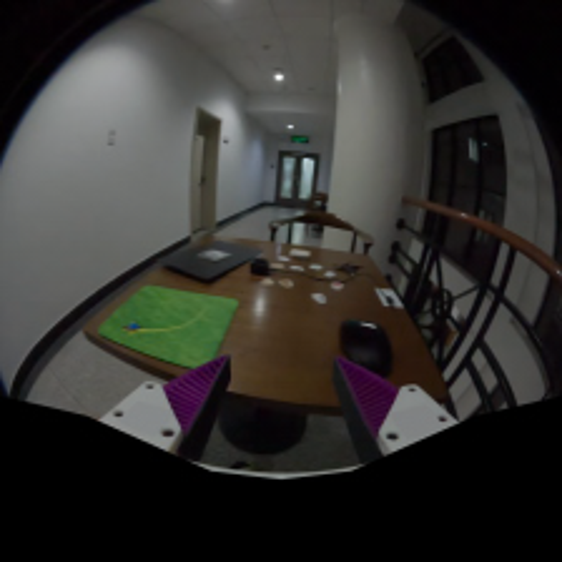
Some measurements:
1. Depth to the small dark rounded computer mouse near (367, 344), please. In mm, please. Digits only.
308
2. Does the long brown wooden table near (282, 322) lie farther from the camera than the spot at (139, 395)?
Yes
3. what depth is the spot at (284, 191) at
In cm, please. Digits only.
671
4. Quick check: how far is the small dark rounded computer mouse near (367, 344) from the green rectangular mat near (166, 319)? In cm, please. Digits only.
36
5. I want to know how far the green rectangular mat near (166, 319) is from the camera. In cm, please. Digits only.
38
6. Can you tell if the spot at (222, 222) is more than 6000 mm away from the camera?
No
